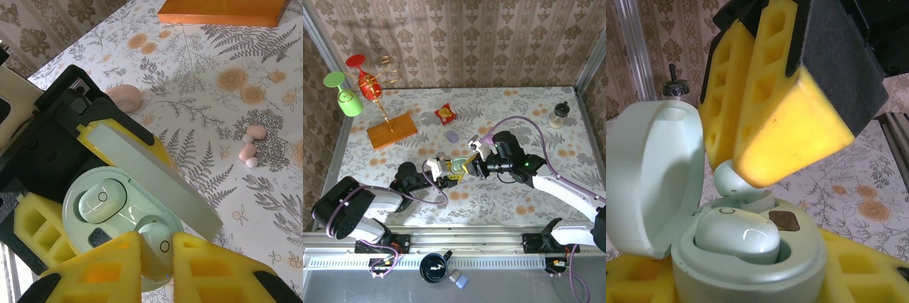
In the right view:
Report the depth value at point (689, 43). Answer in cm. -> Around 70 cm
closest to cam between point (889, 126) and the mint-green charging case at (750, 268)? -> The mint-green charging case at (750, 268)
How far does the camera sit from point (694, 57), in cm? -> Around 72 cm
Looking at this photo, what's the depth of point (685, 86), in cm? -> Around 56 cm
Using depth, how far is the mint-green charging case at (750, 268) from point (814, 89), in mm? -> Around 48 mm
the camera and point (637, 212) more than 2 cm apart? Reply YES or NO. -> YES
